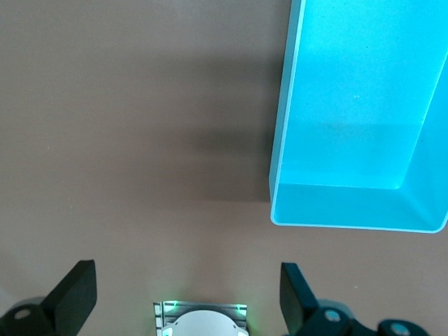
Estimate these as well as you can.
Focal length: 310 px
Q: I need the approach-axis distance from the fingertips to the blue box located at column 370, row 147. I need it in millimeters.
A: Something like 326 mm.
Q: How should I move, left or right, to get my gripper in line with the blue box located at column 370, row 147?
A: I'm going with right.
